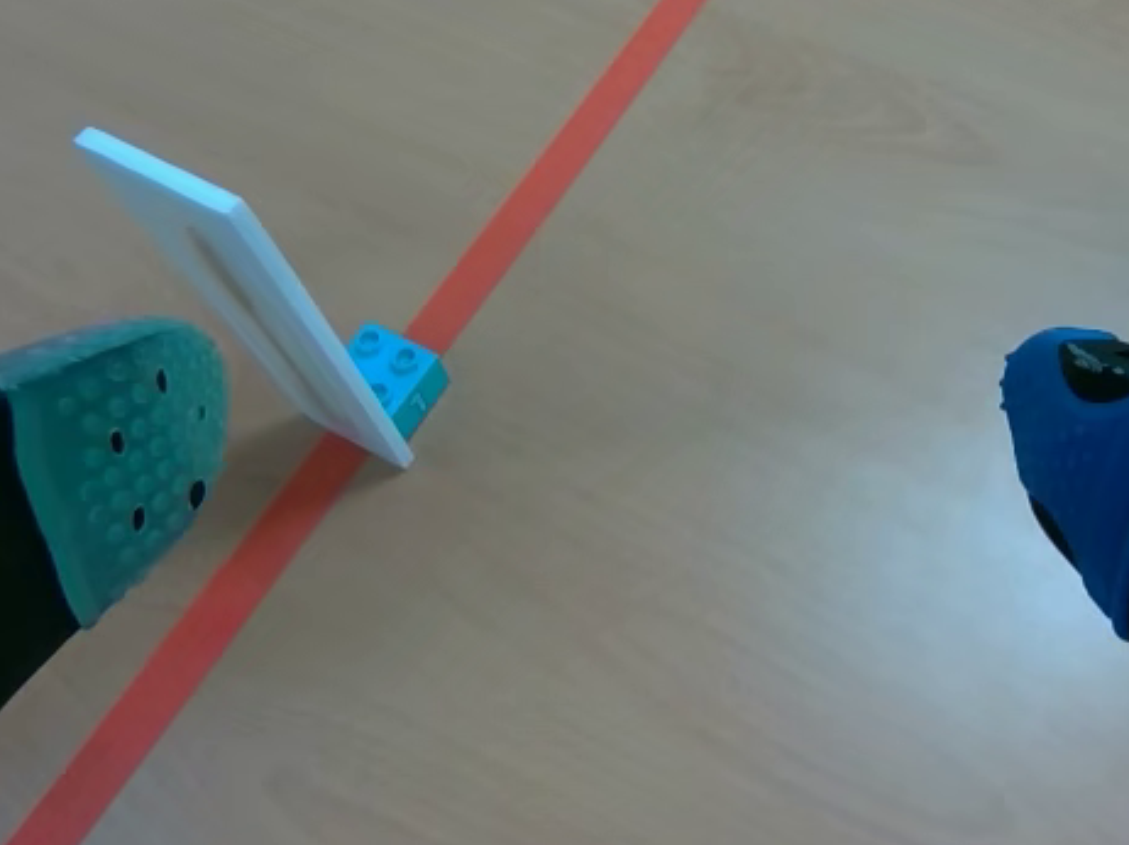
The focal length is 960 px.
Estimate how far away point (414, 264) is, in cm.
39.0
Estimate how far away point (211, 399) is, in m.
0.108
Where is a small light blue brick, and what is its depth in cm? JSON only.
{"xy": [406, 374], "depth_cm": 34.2}
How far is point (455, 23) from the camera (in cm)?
45.9
